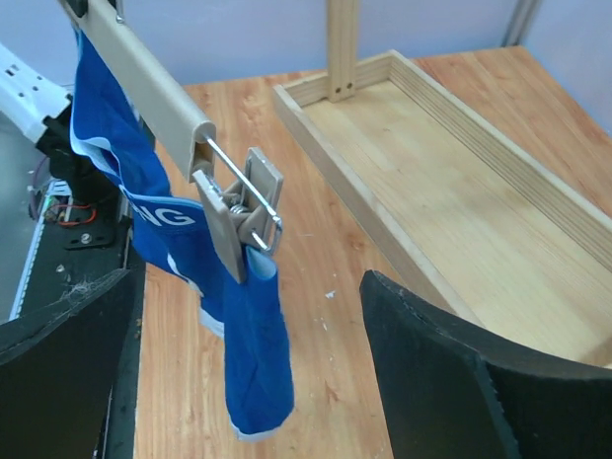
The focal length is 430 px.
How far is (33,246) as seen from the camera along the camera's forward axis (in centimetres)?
54.4

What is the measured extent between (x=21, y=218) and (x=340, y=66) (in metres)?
0.540

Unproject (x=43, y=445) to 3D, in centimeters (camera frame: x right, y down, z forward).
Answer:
(-5.5, 4.5, 8.3)

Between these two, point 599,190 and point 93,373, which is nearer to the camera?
point 93,373

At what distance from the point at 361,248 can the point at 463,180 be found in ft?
0.625

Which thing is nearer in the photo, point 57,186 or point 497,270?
point 497,270

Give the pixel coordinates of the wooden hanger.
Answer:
[146, 79]

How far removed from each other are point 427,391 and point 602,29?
2.624ft

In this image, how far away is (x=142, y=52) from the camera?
186 millimetres

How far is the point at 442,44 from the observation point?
2.810ft

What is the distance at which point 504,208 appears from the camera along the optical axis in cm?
59.1

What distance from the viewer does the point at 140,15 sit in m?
0.708

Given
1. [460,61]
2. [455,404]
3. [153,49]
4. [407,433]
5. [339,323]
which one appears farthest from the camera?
[460,61]

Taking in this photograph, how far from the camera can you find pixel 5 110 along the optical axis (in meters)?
0.455

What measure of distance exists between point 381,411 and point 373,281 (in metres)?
0.344

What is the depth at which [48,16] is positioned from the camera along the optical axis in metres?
0.679

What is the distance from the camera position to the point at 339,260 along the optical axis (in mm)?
544

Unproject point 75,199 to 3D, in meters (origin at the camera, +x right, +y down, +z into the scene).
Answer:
(-0.327, -0.042, 0.570)
